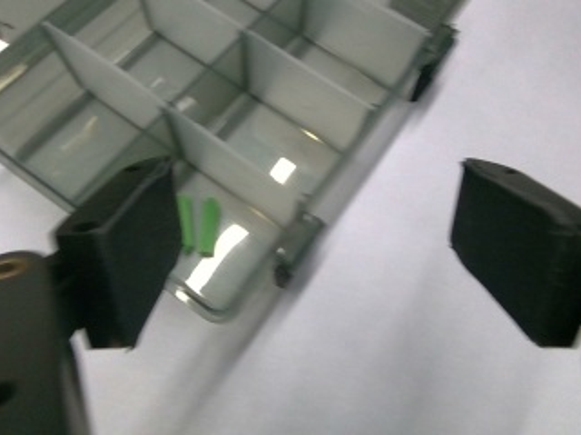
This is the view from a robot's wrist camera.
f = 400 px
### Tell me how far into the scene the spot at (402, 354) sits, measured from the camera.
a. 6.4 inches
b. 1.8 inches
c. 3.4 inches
a

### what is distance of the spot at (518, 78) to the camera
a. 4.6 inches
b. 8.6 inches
b

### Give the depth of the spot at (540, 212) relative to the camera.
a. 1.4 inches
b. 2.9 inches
b

